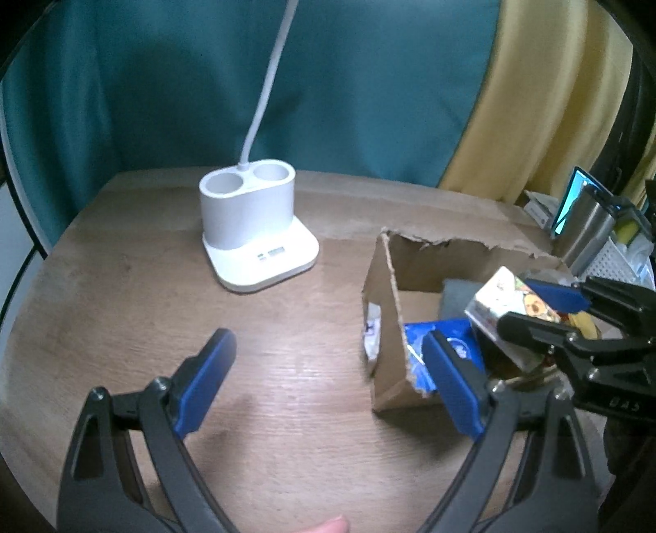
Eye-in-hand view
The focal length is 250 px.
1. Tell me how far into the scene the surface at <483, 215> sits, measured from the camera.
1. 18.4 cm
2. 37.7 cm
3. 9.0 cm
2.
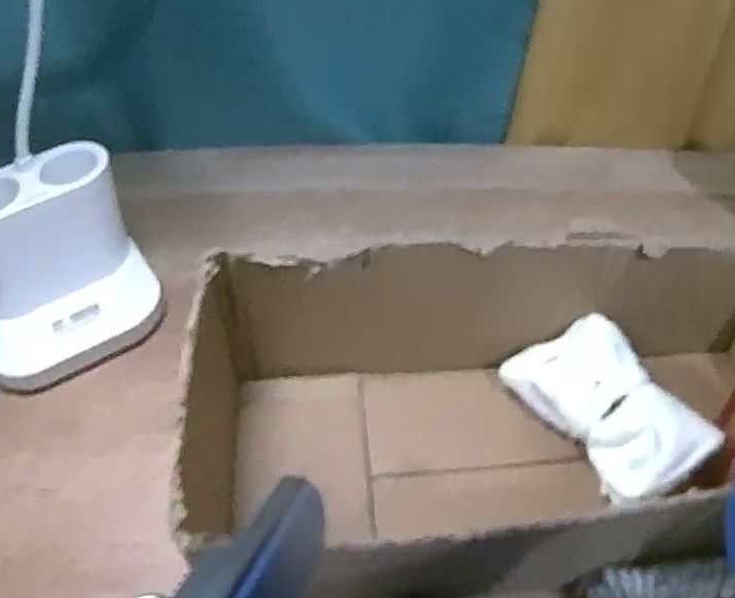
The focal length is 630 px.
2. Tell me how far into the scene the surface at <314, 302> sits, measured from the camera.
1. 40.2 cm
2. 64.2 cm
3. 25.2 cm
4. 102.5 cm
3.
